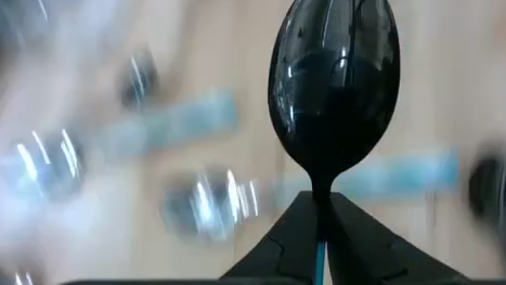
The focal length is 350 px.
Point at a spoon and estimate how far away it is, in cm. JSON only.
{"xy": [335, 55], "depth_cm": 9.0}
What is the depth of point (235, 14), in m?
0.336
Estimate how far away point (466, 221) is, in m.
0.220
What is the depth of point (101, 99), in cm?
33.3
